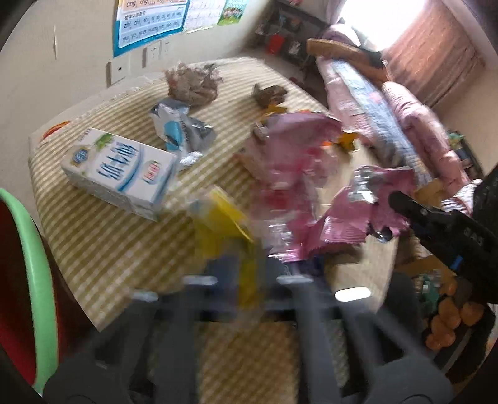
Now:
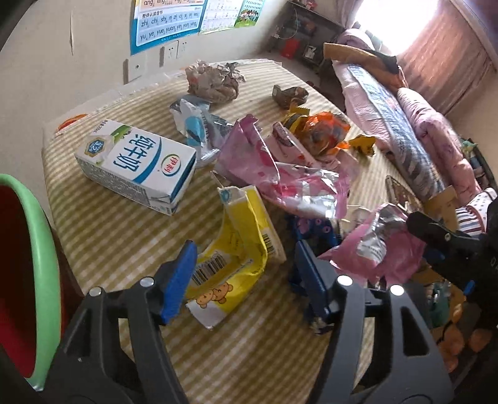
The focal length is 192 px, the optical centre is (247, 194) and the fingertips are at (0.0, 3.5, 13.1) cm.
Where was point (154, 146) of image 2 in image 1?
[135, 153]
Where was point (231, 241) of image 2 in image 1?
[211, 244]
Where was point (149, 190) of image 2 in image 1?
[131, 197]
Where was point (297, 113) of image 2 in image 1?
[276, 112]
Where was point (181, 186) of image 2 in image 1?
[162, 192]
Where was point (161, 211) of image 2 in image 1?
[144, 216]
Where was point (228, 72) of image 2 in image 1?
[206, 75]
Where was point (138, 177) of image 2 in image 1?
[121, 186]
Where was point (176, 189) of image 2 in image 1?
[156, 195]
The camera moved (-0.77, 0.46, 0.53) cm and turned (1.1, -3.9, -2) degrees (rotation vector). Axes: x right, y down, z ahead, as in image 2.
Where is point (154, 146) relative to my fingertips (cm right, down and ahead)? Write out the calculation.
Match in image 1: (135, 153)
Lens distortion: too large to triangulate
Depth by eye ≈ 14.4 cm
Right of the camera ≈ -7.8 cm
Down from the camera ≈ -4.1 cm
Offset = (right, down, depth) - fingertips = (-7.8, -4.1, 14.4) - (0.0, 3.5, 13.1) = (-7.8, -7.6, 1.3) cm
Between the fingers? no
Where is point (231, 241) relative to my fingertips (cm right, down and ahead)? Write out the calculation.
Match in image 1: (211, 244)
Lens distortion: small
With the camera's turn undone = (211, 244) rotated by (-1.1, 3.9, 2) degrees = (222, 246)
Shift in x = 222 - 231 = -9 px, too small to triangulate
Depth by eye ≈ 13.4 cm
Right of the camera = (x - centre x) * depth / focal length = (231 - 247) * 13.4 / 192 = -1.1 cm
Down from the camera = (y - centre y) * depth / focal length = (241 - 194) * 13.4 / 192 = 3.3 cm
Offset = (right, down, depth) - fingertips = (-1.1, 3.3, 13.4) - (0.0, 3.5, 13.1) = (-1.1, -0.2, 0.3) cm
Between the fingers? yes
